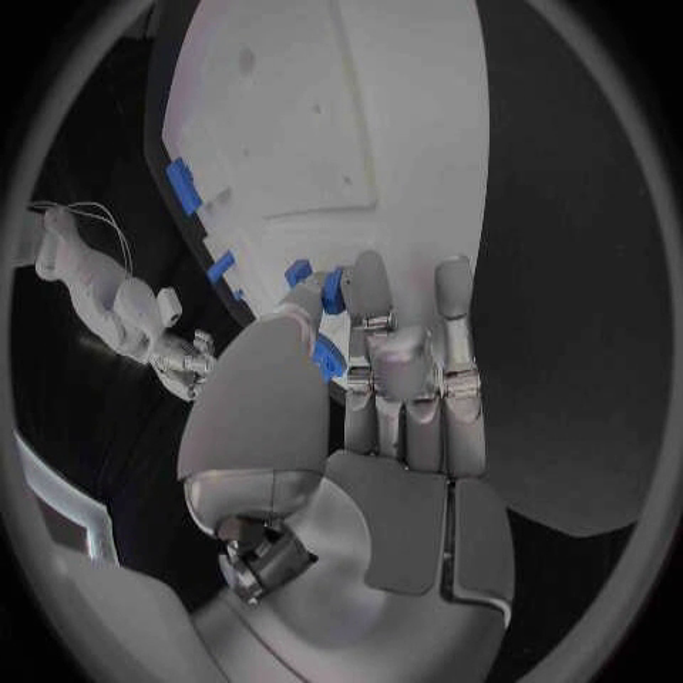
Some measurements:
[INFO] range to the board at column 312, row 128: 69 mm.
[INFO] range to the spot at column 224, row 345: 1018 mm.
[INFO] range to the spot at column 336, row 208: 97 mm.
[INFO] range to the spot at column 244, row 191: 132 mm.
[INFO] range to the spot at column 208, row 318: 1084 mm.
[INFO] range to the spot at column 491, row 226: 65 mm.
